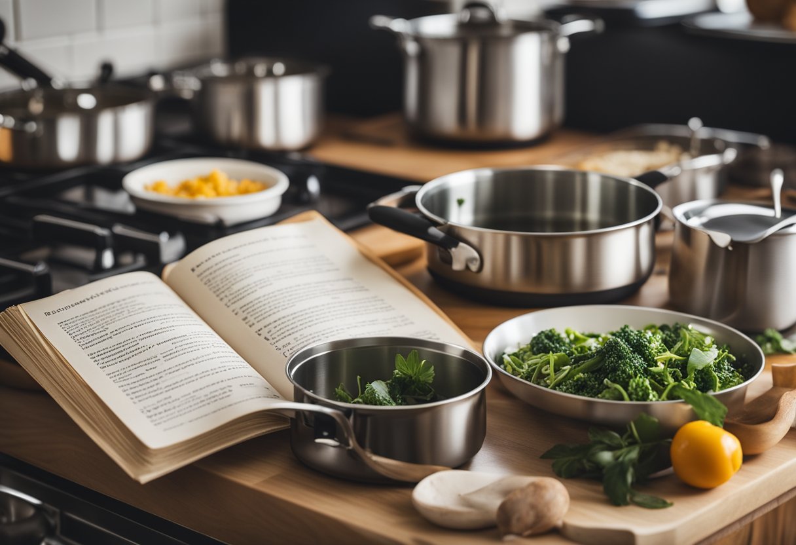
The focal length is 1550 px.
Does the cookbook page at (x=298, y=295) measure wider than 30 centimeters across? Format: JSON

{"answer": false}

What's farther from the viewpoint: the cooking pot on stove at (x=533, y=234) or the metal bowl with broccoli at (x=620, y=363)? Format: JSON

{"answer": "cooking pot on stove"}

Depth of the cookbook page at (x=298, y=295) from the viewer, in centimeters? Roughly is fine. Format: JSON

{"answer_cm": 142}

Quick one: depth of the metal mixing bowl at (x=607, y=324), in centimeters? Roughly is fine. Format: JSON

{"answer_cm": 141}

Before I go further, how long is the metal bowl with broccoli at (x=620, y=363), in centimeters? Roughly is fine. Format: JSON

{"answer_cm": 23}

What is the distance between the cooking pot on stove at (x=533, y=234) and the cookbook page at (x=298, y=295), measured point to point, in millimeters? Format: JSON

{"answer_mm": 226}

